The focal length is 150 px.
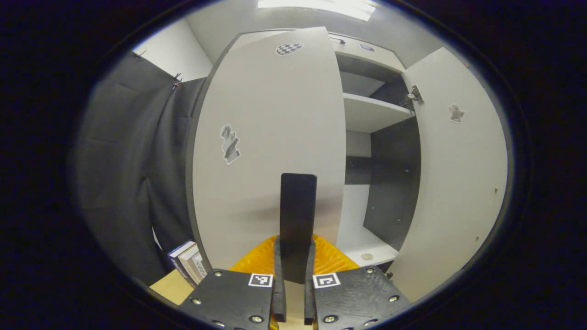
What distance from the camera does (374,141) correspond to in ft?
0.461

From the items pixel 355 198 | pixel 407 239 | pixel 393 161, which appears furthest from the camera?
pixel 355 198

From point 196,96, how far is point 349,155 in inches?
9.46

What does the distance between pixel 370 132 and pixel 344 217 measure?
4.38 inches

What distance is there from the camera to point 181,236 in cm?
16.1

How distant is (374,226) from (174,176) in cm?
26.8

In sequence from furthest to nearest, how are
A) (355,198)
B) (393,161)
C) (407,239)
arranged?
1. (355,198)
2. (393,161)
3. (407,239)

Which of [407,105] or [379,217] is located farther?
[379,217]

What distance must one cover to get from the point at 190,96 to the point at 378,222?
1.048 feet

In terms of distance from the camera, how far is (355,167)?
14.7 centimetres

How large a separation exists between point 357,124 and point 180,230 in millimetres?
295

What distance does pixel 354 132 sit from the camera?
146 millimetres

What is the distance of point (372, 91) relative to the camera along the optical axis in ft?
0.436

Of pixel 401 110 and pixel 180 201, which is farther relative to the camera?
pixel 180 201

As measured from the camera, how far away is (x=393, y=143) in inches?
4.31

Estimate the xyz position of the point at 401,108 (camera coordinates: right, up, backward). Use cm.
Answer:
(8.1, 5.0, -7.9)

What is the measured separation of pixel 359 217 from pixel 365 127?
112 millimetres

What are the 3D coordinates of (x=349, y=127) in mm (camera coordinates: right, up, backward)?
(56, 45, -134)

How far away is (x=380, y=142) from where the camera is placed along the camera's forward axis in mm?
130

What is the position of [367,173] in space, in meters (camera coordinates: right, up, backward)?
(0.081, -0.009, -0.147)

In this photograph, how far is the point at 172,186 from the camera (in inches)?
6.41

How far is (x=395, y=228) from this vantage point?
89mm
